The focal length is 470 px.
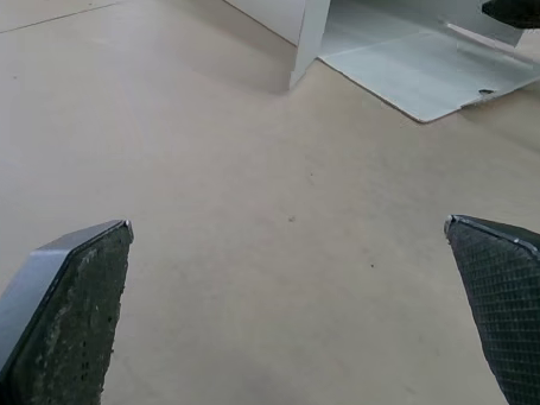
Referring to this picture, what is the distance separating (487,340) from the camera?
0.286ft

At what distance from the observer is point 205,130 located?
0.710ft

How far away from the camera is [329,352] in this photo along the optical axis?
5.45 inches

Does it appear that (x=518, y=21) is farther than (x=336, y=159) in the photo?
Yes

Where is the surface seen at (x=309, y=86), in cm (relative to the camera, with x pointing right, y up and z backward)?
(2.2, 6.7, -26.6)

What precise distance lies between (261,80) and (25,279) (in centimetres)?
21.2

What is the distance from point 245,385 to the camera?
0.414 ft

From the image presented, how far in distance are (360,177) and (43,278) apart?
161mm

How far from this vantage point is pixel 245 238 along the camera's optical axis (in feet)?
0.555

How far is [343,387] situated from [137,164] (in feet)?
0.383

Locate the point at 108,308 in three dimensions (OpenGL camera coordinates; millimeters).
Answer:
(-30, -19, -85)

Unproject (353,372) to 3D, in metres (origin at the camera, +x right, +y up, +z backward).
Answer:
(0.024, -0.049, -0.134)

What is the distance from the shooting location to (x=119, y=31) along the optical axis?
0.277 meters

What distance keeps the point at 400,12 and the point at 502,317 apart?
13.78 inches

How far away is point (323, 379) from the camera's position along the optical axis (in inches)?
5.17

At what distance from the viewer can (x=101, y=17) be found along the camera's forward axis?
0.940ft

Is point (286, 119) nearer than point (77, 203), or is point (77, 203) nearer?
point (77, 203)

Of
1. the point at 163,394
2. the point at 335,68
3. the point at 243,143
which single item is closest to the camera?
the point at 163,394

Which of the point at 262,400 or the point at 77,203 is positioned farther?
the point at 77,203

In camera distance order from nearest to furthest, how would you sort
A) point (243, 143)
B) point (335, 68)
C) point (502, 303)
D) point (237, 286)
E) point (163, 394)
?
point (502, 303), point (163, 394), point (237, 286), point (243, 143), point (335, 68)

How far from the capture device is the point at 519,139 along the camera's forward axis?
10.32 inches

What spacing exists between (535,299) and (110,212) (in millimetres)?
137
